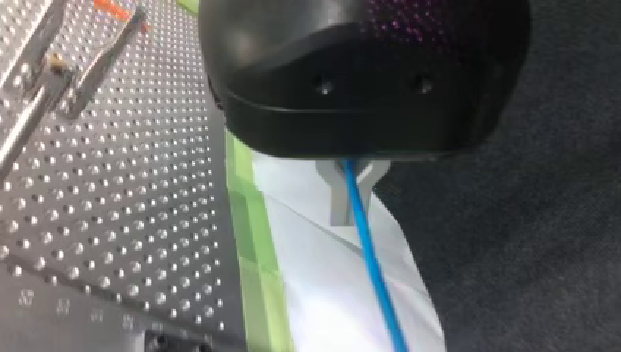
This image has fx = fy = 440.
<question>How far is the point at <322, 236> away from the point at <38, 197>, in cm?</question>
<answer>32.7cm.</answer>
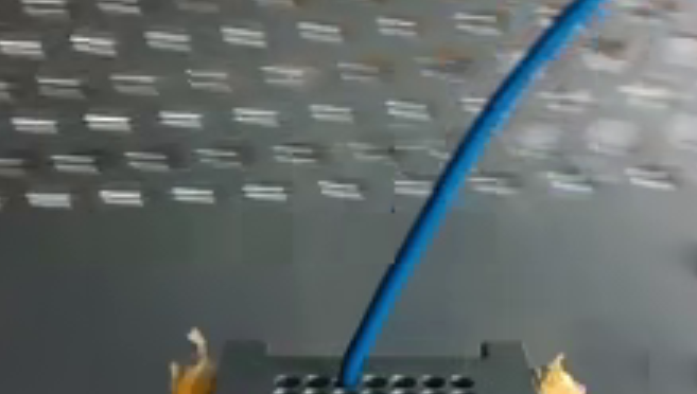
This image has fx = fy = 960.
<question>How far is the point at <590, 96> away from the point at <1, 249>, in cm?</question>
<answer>16.4cm.</answer>
